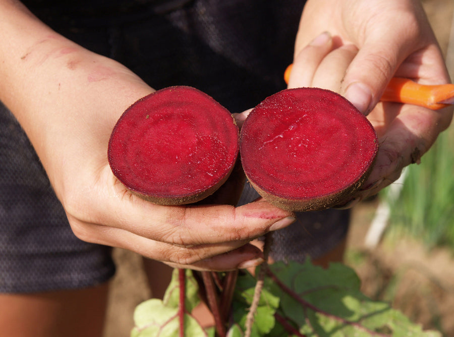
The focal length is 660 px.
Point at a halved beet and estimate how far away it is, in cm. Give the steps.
Position in the image: (307, 148)
Edge pixels: (239, 150), (378, 147)
Span in pixels = sqrt((378 - 239)^2 + (150 - 147)^2) = 139 px
Physical span: about 6.5 cm
Depth = focal length * physical span / span in pixels = 660 * 6.5 / 139 = 30.9 cm
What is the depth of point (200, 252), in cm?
33.7
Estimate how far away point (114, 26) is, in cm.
45.0
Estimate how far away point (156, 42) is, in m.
0.466
